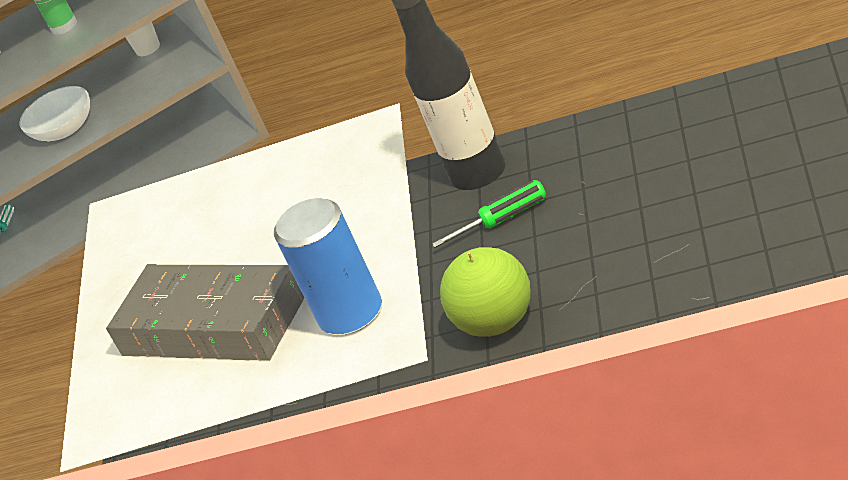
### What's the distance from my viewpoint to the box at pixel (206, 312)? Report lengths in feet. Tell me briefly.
Roughly 6.1 feet from the viewpoint.

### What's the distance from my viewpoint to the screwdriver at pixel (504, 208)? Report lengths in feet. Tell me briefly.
Roughly 6.1 feet from the viewpoint.

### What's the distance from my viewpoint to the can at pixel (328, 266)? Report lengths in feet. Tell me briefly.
Roughly 5.8 feet from the viewpoint.

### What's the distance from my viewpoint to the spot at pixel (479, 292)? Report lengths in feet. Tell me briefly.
Roughly 5.6 feet from the viewpoint.

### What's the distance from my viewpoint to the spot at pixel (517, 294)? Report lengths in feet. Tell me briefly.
Roughly 5.6 feet from the viewpoint.

